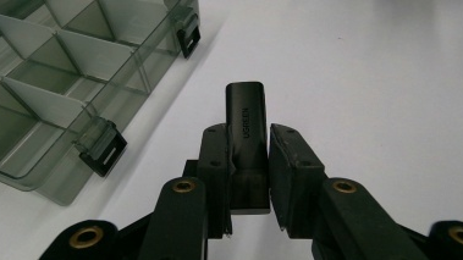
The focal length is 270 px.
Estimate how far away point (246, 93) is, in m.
0.109
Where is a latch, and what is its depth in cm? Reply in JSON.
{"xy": [100, 143], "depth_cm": 15.1}
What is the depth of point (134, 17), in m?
0.207
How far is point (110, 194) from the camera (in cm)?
16.0
